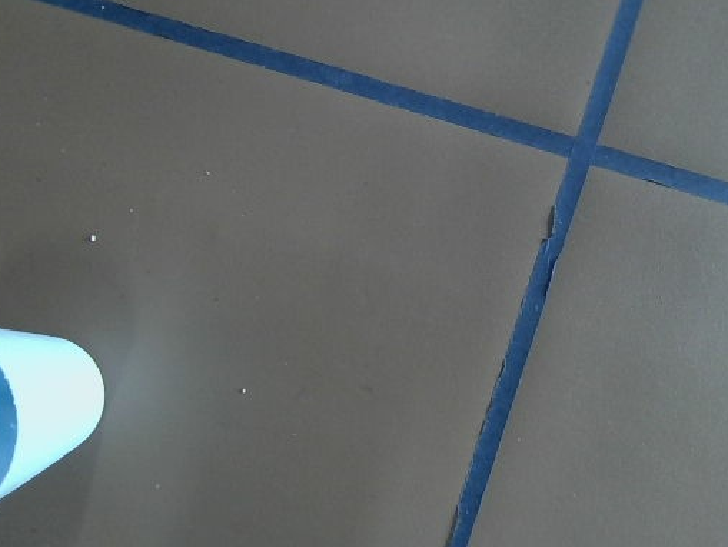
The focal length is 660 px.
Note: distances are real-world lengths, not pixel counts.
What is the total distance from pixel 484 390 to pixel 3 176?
25.7 cm

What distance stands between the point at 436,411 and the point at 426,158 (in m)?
0.120

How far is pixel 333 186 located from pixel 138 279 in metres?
0.106

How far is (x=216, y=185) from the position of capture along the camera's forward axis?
324mm

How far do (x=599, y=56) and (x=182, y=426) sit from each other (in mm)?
264

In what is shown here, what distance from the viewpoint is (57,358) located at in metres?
0.290

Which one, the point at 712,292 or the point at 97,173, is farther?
the point at 97,173

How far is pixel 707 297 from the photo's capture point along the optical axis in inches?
11.69

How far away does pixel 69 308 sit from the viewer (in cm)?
33.0

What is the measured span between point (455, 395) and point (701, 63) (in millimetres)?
191

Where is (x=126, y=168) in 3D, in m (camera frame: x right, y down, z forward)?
(-0.115, -0.051, 0.329)

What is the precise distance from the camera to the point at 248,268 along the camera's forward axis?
0.321 meters

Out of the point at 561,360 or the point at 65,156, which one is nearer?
the point at 561,360

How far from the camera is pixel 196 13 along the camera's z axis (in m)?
0.328

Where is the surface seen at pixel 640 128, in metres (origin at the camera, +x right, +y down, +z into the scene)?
(0.128, -0.067, 0.303)

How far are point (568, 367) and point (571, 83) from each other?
132mm

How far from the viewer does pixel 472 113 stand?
312 millimetres

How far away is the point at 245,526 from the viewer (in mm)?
317

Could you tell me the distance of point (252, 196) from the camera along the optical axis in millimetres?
322

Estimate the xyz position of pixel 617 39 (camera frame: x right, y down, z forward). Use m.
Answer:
(0.117, -0.108, 0.305)
